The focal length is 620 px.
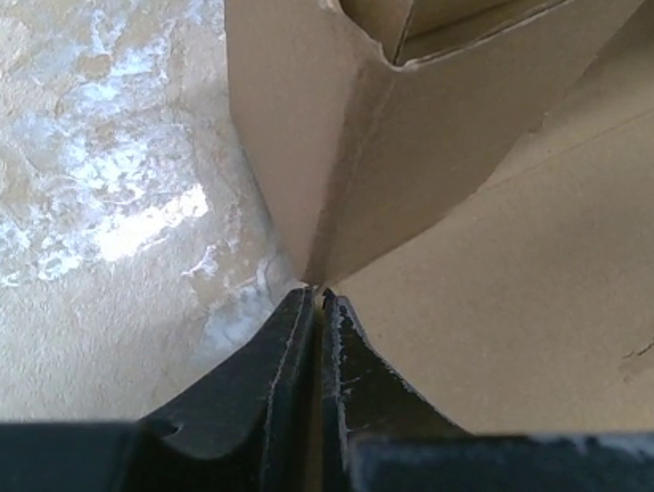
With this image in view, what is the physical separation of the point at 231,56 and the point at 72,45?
0.048m

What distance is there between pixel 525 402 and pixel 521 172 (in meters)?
0.064

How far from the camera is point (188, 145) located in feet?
0.511

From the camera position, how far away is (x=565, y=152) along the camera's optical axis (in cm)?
18.0

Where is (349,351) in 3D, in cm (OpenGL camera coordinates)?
(0.4, -1.8, -10.7)

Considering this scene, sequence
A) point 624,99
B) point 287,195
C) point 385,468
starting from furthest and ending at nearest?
point 624,99, point 287,195, point 385,468

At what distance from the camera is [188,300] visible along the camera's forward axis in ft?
0.496

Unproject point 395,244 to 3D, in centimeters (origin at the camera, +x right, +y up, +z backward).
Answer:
(1.8, 0.1, -15.9)

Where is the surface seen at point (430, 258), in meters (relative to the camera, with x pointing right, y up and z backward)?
(0.028, -0.003, -0.167)

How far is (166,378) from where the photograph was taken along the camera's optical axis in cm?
14.8

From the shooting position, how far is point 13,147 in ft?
0.480

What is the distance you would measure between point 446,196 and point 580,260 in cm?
5.5

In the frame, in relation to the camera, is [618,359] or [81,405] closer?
[81,405]

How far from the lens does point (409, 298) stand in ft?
0.539

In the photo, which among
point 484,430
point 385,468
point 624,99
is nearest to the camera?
point 385,468

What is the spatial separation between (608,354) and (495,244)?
0.045 m

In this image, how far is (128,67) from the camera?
155mm

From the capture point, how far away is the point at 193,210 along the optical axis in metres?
0.154

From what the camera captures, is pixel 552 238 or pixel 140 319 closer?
pixel 140 319

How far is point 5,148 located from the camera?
0.146 meters

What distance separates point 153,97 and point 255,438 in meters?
0.109

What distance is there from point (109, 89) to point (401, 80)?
10.2 cm

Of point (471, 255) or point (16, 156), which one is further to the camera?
point (471, 255)
